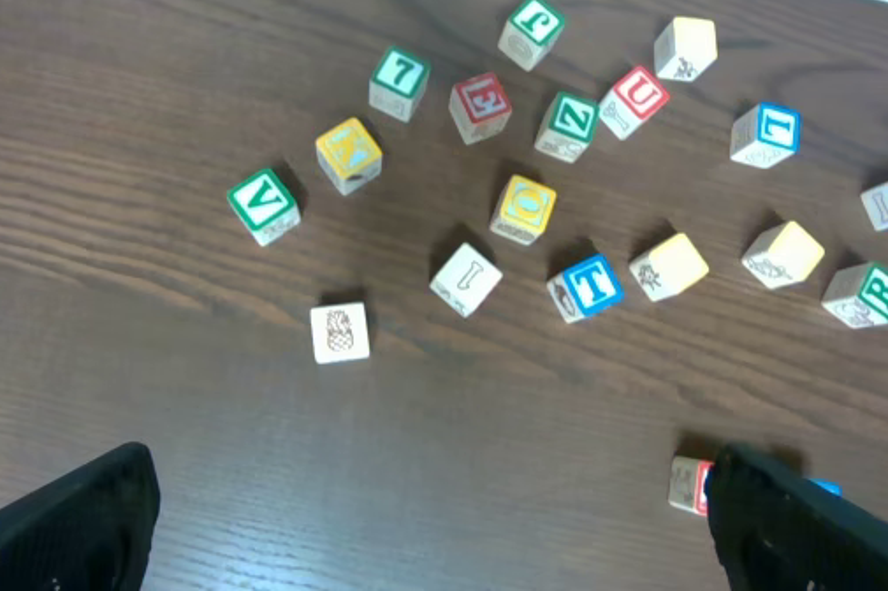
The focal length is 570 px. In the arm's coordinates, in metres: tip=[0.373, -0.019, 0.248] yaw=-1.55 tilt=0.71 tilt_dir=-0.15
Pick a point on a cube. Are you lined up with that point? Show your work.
Cube: at (468, 275)
Going straight down, the gripper lands at: (366, 432)
Error right in the image ≈ 0.056 m
Error up in the image ≈ 0.091 m
Image right, in the arm's axes = (cos(yaw), sin(yaw)) = (cos(-1.55), sin(-1.55)) = (0.021, -1.000)
Image up, in the arm's axes = (-sin(yaw), cos(yaw)) = (1.000, 0.021)
Move = error right × image right + error up × image up = 0.056 × (0.021, -1.000) + 0.091 × (1.000, 0.021) = (0.092, -0.054) m
New position = tip + move = (0.373, -0.019) + (0.092, -0.054) = (0.465, -0.073) m
Distance to move = √(0.092² + (-0.054)²) = 0.107 m
Lined up (within 0.02 m)? 0.107 ≥ 0.02, so no
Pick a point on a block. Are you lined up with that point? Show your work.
Block: at (261, 201)
Going straight down, the gripper lands at: (366, 432)
Error right in the image ≈ -0.066 m
Error up in the image ≈ 0.130 m
Image right, in the arm's axes = (cos(yaw), sin(yaw)) = (cos(-1.55), sin(-1.55)) = (0.021, -1.000)
Image up, in the arm's axes = (-sin(yaw), cos(yaw)) = (1.000, 0.021)
Move = error right × image right + error up × image up = -0.066 × (0.021, -1.000) + 0.130 × (1.000, 0.021) = (0.129, 0.069) m
New position = tip + move = (0.373, -0.019) + (0.129, 0.069) = (0.502, 0.050) m
Distance to move = √(0.129² + 0.069²) = 0.146 m
Lined up (within 0.02 m)? 0.146 ≥ 0.02, so no
